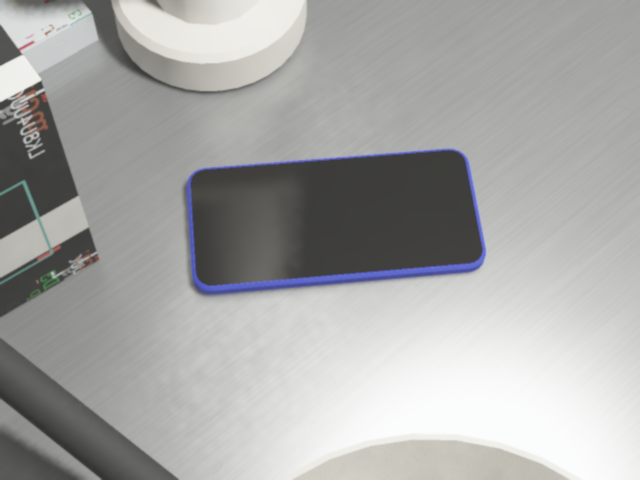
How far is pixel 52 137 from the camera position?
20.92 inches

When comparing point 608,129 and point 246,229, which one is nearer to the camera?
point 246,229

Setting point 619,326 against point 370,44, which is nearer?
point 619,326

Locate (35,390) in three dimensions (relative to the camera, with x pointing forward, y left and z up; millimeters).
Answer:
(537, 131, -69)

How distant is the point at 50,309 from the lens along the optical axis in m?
0.628

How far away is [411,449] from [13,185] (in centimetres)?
22.3

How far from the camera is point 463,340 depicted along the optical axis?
0.623 metres

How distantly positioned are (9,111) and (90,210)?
163 millimetres

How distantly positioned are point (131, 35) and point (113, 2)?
0.087ft

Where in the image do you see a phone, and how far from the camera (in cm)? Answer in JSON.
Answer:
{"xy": [333, 221], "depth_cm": 64.7}

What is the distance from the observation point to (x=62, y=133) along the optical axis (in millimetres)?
681

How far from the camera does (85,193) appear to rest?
2.173 ft

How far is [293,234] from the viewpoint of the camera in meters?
0.642

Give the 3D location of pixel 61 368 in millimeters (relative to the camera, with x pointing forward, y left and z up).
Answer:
(612, 135, -67)

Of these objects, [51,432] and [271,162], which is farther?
[271,162]

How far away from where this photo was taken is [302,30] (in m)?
0.710

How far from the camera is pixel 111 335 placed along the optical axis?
0.621m

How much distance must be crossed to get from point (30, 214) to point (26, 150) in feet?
0.164
